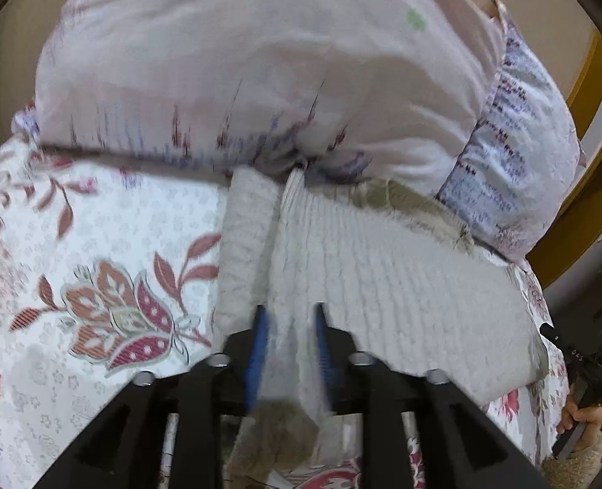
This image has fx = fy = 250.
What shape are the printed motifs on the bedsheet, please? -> Flowers and leaves
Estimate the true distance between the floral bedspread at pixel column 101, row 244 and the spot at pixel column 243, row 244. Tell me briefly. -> Straight line: 4.2 inches.
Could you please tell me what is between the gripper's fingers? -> Pale beige fabric
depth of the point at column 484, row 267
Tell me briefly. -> Estimated at 12.7 inches.
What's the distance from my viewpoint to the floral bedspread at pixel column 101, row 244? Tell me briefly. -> It's roughly 5.4 inches from the lens.
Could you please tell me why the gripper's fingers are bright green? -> The gripper's fingers are actually black or very dark, not bright green.
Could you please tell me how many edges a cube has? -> A cube has twelve edges.
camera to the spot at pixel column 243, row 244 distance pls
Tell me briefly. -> Approximately 6.6 inches.
